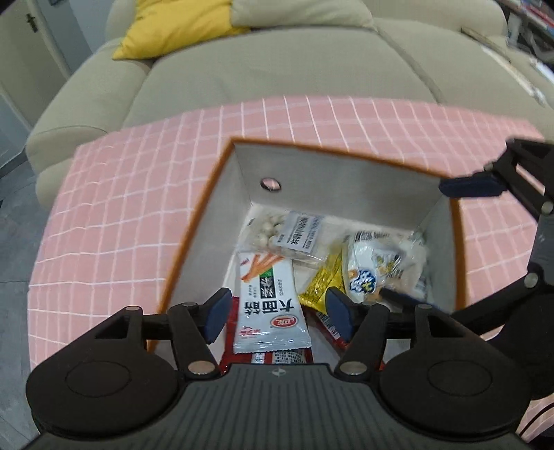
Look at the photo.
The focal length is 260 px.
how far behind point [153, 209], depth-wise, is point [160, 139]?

Roughly 7.0 cm farther from the camera.

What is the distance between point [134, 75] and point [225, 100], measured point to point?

37.4 cm

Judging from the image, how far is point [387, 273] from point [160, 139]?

roughly 41.0 cm

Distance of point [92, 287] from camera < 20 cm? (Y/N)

N

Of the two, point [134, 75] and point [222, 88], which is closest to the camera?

Point [222, 88], by the look of it.

